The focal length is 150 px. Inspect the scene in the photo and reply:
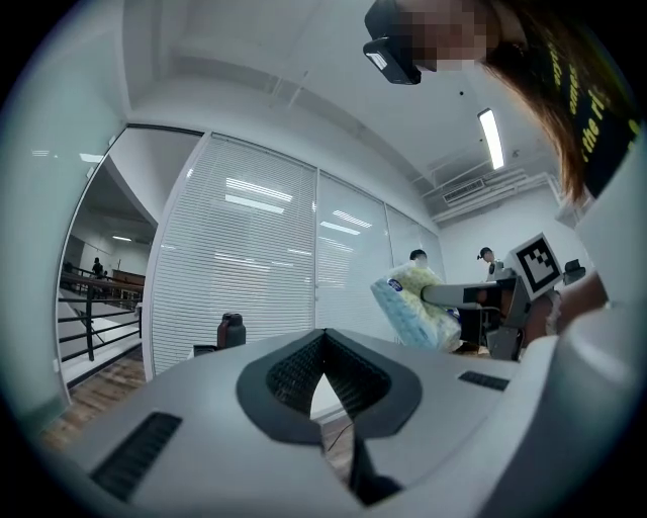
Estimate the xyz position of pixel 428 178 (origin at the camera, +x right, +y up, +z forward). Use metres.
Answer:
(2.206, 1.676, 2.697)

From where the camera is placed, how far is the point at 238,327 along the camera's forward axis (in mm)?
595

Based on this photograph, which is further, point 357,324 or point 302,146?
point 302,146

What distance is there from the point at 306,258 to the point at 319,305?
38.0 cm

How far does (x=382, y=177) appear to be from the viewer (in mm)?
2252

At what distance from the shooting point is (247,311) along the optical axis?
2.885 ft

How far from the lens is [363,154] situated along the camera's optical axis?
2113mm

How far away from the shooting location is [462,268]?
277.2 centimetres

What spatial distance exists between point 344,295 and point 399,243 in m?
1.27

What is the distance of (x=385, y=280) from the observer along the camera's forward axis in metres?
0.21

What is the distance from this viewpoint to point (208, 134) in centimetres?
88.5

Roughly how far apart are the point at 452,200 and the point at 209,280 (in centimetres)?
413.5

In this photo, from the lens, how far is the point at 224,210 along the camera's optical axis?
0.93 metres

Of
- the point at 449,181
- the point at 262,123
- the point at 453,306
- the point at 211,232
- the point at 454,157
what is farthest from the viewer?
the point at 449,181

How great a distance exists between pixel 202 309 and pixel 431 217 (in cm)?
436.0

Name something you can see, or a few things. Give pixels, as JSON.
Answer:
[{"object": "packet", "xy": [417, 310]}]

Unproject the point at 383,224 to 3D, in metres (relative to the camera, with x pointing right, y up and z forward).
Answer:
(0.771, 0.430, 1.914)

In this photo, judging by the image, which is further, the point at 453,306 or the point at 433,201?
the point at 433,201
